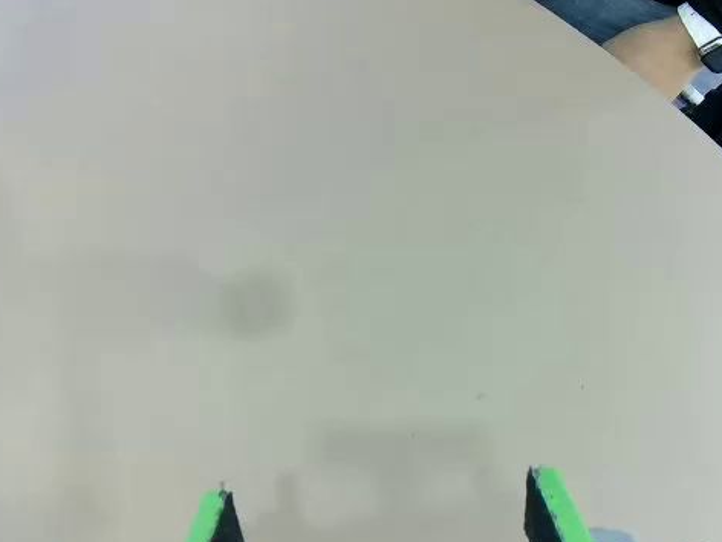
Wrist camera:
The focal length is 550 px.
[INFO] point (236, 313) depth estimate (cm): 25.3
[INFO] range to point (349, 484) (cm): 24.0
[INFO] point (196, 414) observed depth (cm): 24.1
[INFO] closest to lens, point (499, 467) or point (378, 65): point (499, 467)
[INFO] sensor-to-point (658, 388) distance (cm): 26.3
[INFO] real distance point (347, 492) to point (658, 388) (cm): 17.2
